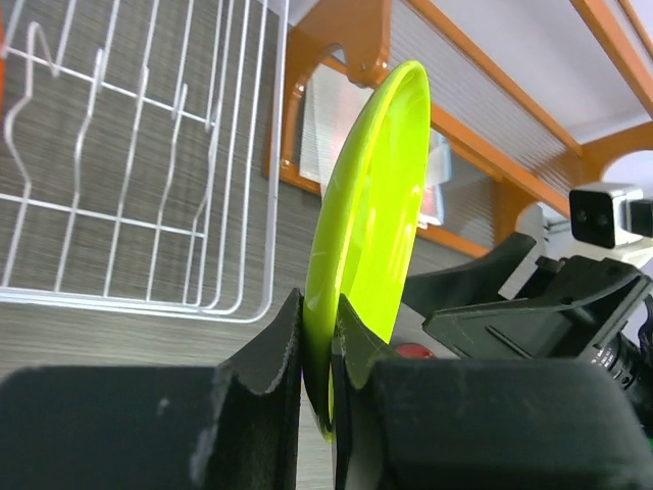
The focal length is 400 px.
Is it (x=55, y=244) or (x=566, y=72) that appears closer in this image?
(x=55, y=244)

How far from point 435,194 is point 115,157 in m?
0.401

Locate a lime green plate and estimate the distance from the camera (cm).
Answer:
[372, 204], 20.4 cm

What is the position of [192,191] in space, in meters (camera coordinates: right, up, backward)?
(-0.128, 0.053, -0.377)

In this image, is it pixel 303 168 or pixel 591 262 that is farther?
pixel 303 168

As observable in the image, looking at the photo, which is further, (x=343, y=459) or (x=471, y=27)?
(x=471, y=27)

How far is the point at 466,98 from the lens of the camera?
1.731 ft

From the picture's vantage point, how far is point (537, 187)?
19.93 inches

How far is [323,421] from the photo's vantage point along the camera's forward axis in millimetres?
110

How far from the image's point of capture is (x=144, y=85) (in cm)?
35.7

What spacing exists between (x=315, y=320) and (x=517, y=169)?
0.449 meters

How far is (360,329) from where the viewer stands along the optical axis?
0.330ft

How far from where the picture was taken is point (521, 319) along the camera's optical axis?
0.231 metres

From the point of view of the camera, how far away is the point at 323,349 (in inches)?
4.11

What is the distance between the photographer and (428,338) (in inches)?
21.92

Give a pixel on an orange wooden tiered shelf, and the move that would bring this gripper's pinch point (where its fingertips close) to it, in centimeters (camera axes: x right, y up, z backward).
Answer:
(480, 152), offset (16.6, 11.9, -27.6)

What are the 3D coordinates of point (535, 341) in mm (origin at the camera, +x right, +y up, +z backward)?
(122, -56, -235)

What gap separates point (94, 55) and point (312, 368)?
1.198ft

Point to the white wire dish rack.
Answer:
(133,152)

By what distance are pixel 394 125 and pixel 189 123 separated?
0.865 ft
